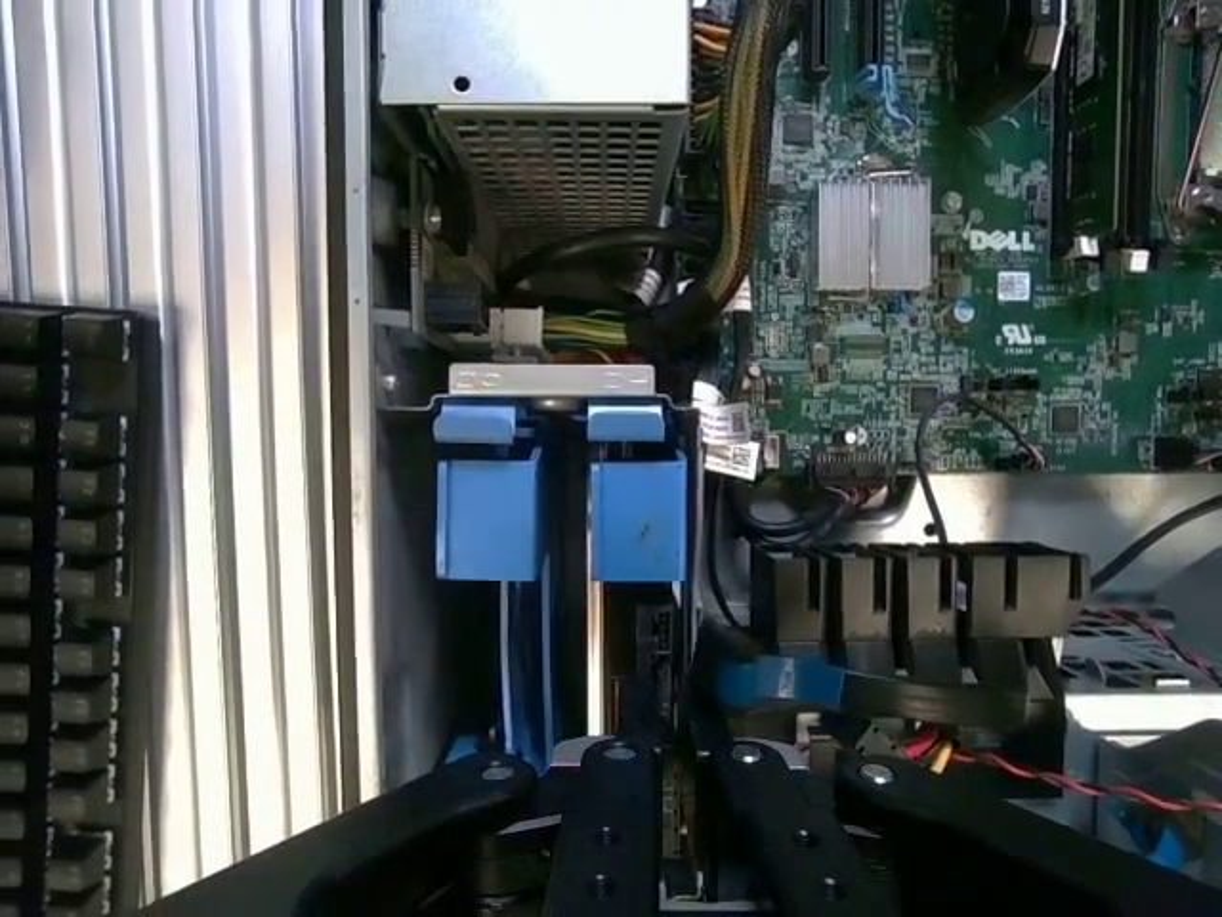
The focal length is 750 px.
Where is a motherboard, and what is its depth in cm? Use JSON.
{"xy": [923, 272], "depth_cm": 28.8}
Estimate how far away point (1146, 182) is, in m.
0.29
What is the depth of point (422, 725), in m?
0.19
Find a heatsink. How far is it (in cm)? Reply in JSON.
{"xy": [871, 220], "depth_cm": 28.9}
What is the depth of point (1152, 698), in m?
0.23
